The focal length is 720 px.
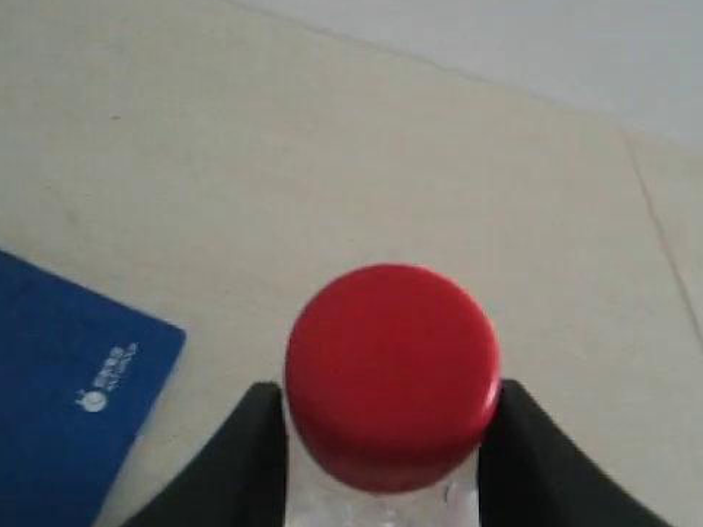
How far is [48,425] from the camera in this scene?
296mm

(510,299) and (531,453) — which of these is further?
(510,299)

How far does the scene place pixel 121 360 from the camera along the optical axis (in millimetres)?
324

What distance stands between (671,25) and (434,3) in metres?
0.19

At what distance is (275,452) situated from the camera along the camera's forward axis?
109 millimetres

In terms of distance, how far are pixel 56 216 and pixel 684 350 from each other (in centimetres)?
40.2

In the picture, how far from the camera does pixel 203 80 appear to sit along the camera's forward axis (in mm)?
471

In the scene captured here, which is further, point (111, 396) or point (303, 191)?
point (303, 191)

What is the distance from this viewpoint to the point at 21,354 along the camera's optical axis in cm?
30.9

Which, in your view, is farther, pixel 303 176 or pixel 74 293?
pixel 303 176

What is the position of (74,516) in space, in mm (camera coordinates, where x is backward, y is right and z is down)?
(-280, -103, 94)

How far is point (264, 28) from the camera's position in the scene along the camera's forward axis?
1.731 ft

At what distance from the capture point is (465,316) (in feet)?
0.35

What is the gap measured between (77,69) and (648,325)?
40.4 cm

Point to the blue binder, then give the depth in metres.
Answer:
(12, 395), 0.299 metres

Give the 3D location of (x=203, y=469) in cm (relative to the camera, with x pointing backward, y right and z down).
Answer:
(-9.1, -1.8, 2.5)

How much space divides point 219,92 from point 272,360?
19.5 centimetres

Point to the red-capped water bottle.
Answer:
[392,367]

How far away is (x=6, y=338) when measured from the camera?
1.021 feet
